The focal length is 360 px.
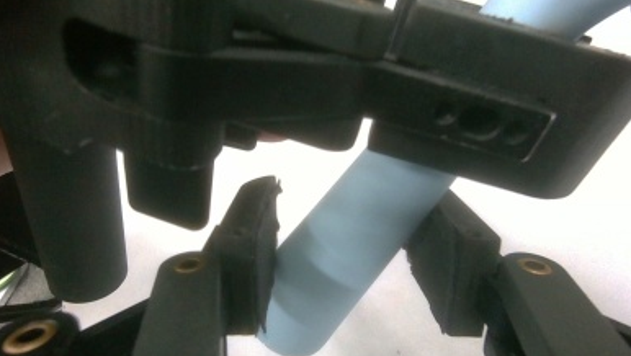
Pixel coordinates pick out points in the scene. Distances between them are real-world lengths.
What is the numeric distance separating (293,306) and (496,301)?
0.163ft

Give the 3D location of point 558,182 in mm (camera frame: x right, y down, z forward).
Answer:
(31, 1, 46)

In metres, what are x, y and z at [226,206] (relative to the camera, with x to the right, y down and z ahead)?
(-0.060, 0.019, 0.239)

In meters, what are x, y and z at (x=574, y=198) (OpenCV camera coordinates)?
(0.120, 0.010, 0.165)

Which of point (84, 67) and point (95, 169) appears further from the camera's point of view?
point (95, 169)

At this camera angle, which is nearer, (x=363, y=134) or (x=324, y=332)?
(x=324, y=332)

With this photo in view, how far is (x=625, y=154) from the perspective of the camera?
17.4cm

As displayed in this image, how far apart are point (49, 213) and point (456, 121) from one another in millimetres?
87

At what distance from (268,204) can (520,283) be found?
2.46 inches

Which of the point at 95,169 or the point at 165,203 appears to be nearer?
the point at 165,203

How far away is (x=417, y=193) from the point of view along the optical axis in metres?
0.082

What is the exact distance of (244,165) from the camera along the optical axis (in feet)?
0.864

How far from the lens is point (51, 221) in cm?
8.1

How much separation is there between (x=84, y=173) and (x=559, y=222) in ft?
0.596

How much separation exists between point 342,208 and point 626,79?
5.8 cm

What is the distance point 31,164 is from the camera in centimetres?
7.3

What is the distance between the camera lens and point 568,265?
14.6cm

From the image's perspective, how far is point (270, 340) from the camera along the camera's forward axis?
102mm

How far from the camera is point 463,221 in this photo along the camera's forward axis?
0.086 metres

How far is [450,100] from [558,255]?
0.475ft

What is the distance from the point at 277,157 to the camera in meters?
0.259

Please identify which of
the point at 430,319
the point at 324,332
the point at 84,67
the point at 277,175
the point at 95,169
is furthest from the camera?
the point at 277,175

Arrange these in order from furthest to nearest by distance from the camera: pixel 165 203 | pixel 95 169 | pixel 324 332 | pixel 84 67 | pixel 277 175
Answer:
pixel 277 175
pixel 324 332
pixel 95 169
pixel 165 203
pixel 84 67
